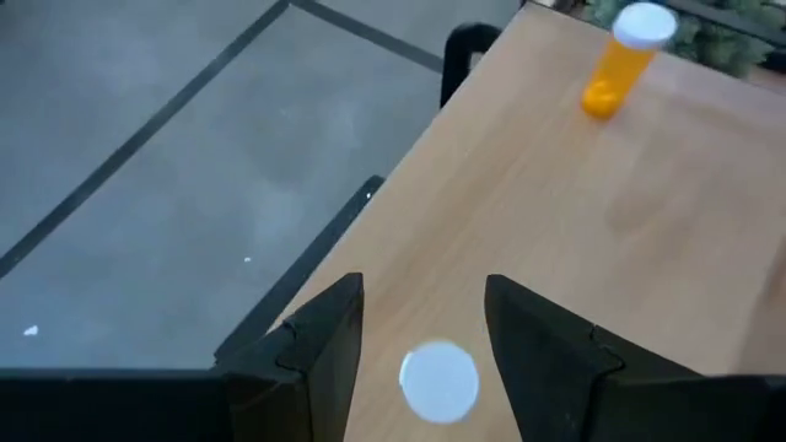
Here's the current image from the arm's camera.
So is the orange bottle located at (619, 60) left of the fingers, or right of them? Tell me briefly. For alignment with the orange bottle located at (619, 60), the direction of travel is right.
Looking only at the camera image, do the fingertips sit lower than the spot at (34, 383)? No.
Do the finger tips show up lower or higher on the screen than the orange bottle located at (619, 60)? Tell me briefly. In the frame, the finger tips appear lower than the orange bottle located at (619, 60).
